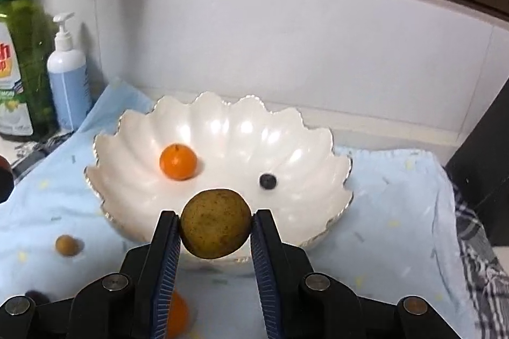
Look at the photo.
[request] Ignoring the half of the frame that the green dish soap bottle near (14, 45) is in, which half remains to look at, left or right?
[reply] Right
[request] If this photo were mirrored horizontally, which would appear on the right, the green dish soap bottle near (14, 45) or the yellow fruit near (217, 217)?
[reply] The green dish soap bottle
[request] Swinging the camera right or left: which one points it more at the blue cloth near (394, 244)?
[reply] Right
